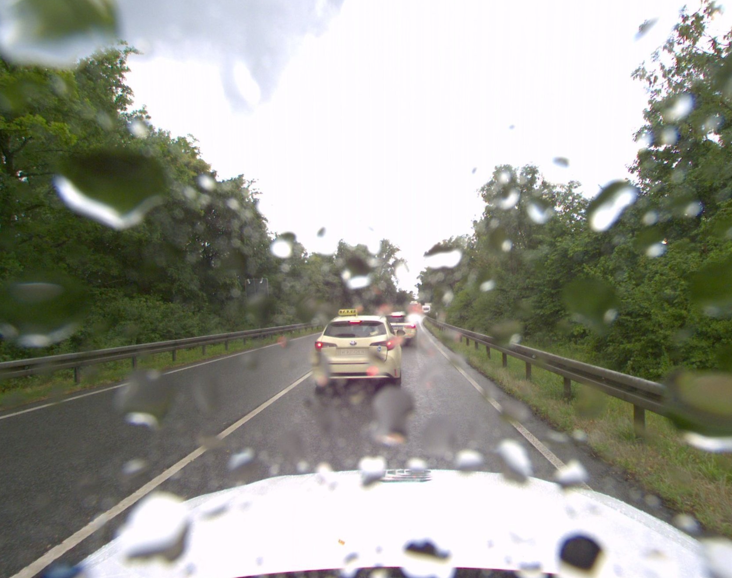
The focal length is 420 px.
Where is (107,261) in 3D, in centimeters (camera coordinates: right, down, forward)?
(-1139, -115, 1955)

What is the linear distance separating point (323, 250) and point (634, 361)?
64.3 metres

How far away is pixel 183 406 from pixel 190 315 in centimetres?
1194

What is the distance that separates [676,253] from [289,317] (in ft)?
87.9

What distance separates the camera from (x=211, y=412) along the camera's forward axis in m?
6.72

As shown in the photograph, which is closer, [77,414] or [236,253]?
[77,414]

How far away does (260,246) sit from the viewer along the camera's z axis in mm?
26203

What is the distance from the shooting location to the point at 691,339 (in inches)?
310

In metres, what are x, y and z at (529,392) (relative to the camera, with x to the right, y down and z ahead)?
(2.78, 1.73, 6.99)

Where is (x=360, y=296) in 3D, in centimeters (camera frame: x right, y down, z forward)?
(-94, 148, 7747)

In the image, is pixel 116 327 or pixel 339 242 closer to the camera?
pixel 116 327

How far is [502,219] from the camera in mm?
20190

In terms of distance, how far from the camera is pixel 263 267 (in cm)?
2997

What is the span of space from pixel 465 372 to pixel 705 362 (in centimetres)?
475

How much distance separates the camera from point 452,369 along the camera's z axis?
35.3ft

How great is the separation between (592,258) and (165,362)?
47.2 ft

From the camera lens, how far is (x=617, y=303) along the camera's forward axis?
9946mm

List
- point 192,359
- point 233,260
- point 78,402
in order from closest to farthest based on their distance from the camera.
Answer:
point 78,402 < point 192,359 < point 233,260

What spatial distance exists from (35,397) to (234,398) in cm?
388

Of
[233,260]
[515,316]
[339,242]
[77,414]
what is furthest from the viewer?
[339,242]

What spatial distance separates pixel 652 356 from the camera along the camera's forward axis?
9.52 m

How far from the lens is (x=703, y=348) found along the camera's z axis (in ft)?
25.6

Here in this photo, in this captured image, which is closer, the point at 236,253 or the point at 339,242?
the point at 236,253
